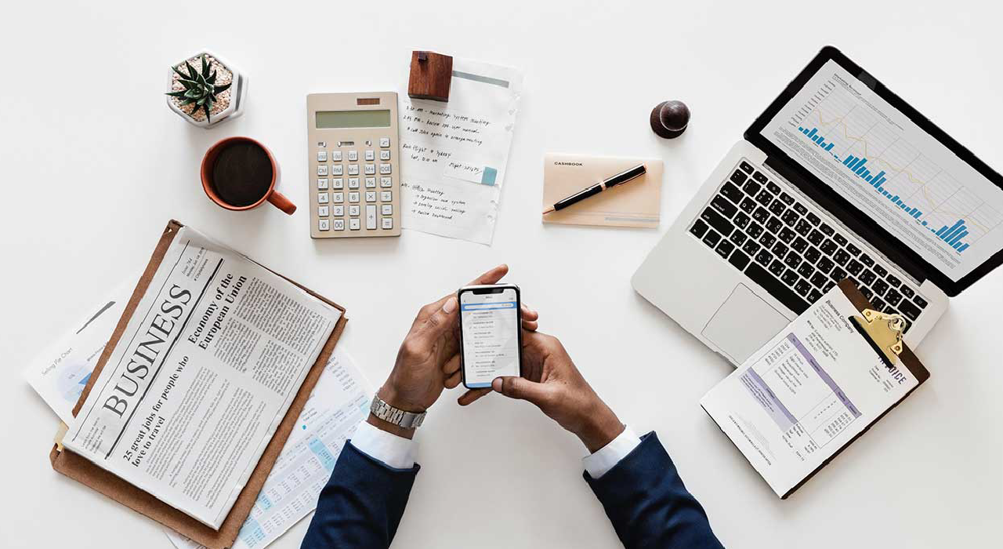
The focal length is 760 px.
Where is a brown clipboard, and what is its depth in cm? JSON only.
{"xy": [903, 361], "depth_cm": 83.6}
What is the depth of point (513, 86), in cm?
89.0
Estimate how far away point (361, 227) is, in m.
0.88
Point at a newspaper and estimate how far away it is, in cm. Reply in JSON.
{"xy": [201, 377], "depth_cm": 87.8}
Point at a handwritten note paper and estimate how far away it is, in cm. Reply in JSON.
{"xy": [458, 153], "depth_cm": 89.1}
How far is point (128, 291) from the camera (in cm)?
88.0
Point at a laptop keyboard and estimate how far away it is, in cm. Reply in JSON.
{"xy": [794, 246], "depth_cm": 85.1}
